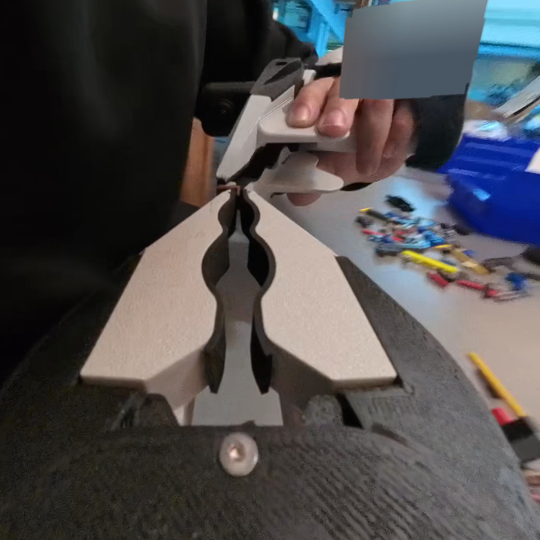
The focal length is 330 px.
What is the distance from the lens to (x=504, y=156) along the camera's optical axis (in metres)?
0.608

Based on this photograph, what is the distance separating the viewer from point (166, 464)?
0.170 ft

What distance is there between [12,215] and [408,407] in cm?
18.2

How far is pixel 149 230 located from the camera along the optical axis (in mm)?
266

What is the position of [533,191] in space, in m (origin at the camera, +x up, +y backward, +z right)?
(0.106, -0.449, 0.332)

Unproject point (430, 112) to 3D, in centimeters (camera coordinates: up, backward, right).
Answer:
(8.8, -18.0, 8.7)

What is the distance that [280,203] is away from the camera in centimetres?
50.7

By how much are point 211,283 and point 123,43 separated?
18.9 cm

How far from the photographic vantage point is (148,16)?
0.198 m

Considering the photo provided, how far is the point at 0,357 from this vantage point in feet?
0.536

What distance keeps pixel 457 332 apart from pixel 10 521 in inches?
12.64

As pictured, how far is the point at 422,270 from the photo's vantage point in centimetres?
39.1

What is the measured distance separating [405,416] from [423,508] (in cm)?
1.5

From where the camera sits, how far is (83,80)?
0.161m

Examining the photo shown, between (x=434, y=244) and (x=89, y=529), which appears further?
(x=434, y=244)

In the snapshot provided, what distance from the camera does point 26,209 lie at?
0.156m

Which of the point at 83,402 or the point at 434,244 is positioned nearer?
the point at 83,402

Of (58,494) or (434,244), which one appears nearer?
(58,494)

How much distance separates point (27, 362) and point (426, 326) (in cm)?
30.1

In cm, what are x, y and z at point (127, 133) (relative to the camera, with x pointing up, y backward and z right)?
(9.4, -20.7, -9.8)

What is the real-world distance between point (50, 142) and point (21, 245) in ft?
0.184
